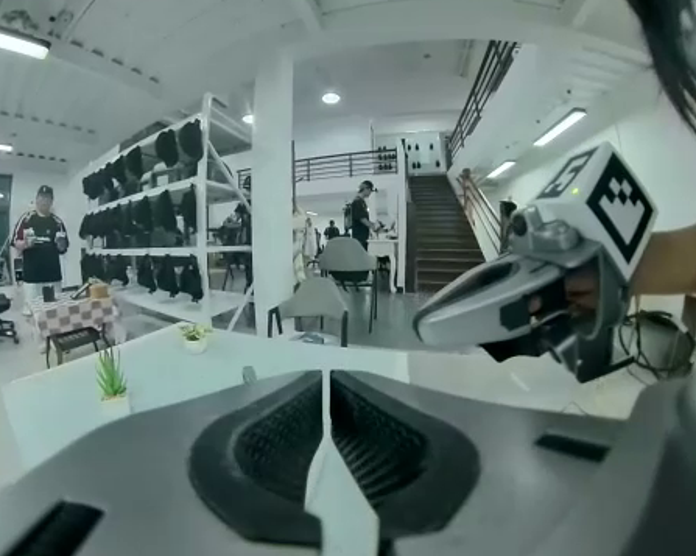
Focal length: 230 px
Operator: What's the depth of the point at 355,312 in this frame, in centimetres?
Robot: Approximately 253.7 cm
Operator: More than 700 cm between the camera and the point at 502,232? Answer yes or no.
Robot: No
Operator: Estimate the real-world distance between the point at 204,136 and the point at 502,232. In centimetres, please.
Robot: Approximately 373.3 cm
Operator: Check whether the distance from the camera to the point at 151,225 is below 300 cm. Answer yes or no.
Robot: Yes
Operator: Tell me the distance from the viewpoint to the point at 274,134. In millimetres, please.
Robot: Approximately 1501 mm
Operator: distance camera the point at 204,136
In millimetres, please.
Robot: Approximately 1099 mm
